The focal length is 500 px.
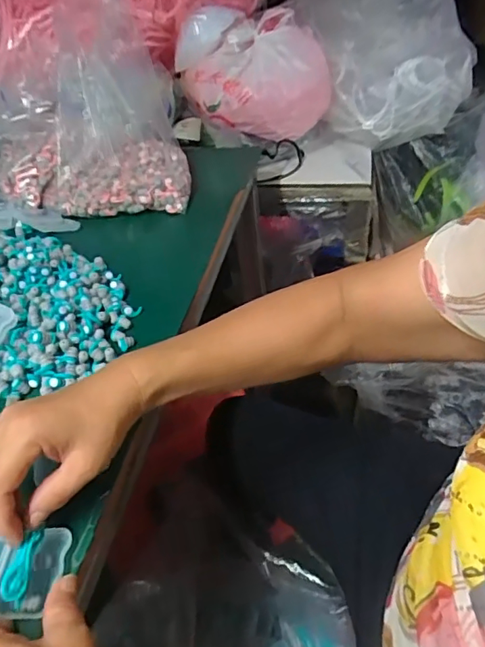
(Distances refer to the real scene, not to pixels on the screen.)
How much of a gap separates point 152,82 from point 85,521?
25.13 inches

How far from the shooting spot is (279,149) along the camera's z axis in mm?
904

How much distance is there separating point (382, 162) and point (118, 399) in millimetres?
776

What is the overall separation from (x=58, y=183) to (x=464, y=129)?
676mm

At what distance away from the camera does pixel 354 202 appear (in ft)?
2.862

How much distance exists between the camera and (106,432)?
0.323 meters

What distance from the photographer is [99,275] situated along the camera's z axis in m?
0.546

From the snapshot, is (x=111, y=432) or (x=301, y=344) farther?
(x=301, y=344)

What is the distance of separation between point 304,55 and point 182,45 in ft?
0.709

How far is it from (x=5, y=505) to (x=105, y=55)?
56.4 cm

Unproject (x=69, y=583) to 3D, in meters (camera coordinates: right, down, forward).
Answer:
(-0.106, 0.159, 0.304)

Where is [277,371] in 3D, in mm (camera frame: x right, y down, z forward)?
(28, 38, 395)

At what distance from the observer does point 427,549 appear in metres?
0.367

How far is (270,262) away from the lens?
966 millimetres

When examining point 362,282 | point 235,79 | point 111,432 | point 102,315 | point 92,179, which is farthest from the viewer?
point 235,79

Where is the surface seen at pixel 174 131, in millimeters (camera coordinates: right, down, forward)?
(-118, -335, 894)

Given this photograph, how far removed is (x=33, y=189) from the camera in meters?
0.687

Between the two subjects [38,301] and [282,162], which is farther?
[282,162]

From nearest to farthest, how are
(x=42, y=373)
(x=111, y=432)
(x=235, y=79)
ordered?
(x=111, y=432), (x=42, y=373), (x=235, y=79)

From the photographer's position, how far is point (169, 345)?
1.219ft

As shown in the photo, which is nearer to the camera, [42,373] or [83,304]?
[42,373]

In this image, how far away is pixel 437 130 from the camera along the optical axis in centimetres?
87.7

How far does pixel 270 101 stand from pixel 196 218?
290mm
